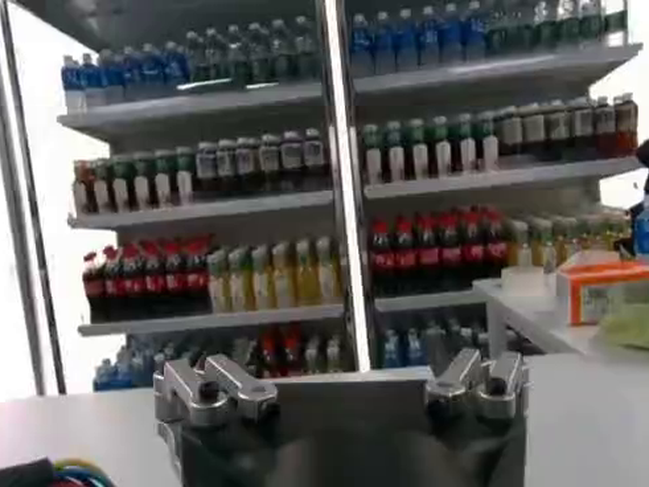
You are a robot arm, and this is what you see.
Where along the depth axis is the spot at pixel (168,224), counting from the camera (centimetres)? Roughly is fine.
174cm
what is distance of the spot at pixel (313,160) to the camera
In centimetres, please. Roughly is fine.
143cm
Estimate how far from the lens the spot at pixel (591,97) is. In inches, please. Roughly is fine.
65in
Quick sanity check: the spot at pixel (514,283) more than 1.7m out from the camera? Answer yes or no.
No
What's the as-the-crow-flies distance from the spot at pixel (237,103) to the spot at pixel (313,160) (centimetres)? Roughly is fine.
31cm
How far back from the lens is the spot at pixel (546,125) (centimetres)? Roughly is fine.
136cm
